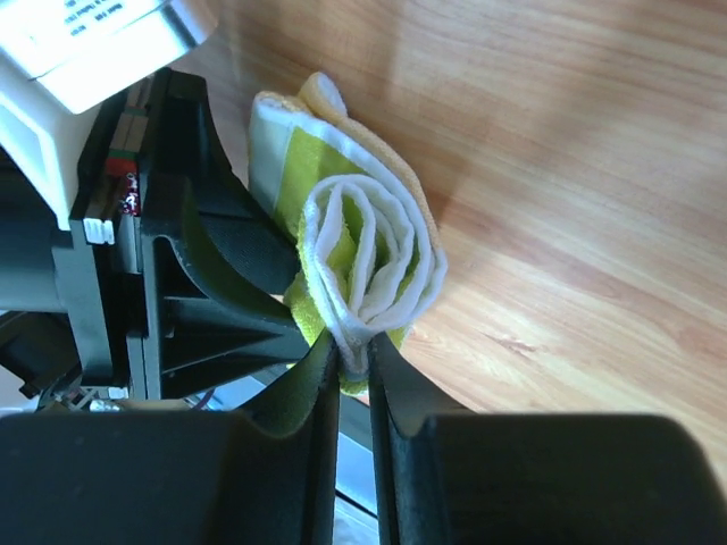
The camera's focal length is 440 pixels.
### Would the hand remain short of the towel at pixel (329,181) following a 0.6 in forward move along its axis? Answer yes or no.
yes

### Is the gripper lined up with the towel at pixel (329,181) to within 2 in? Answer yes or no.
yes

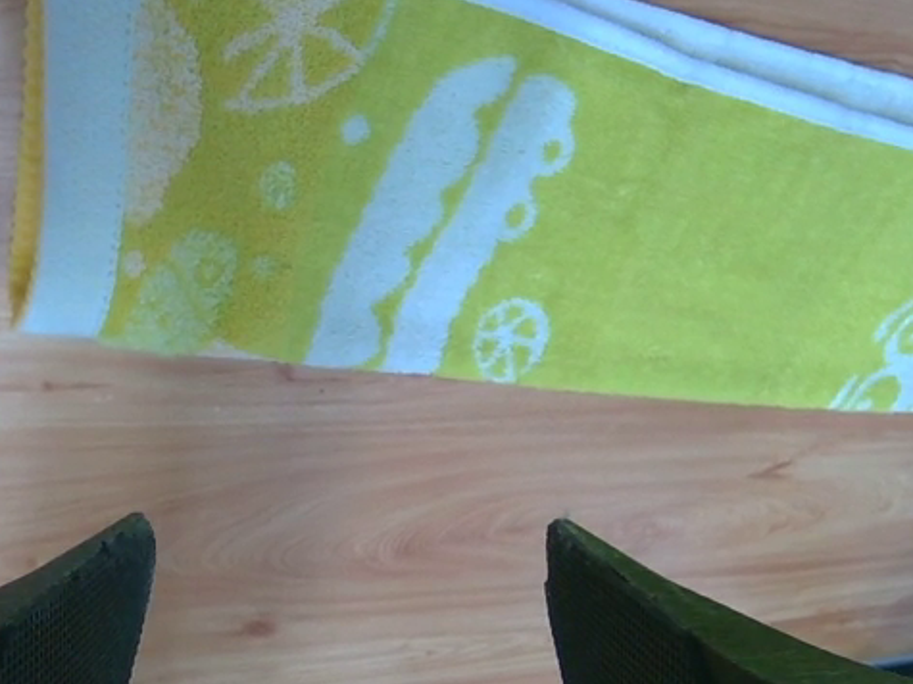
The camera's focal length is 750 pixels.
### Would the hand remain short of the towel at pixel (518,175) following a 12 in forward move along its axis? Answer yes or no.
no

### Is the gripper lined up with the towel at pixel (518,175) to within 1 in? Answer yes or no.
no

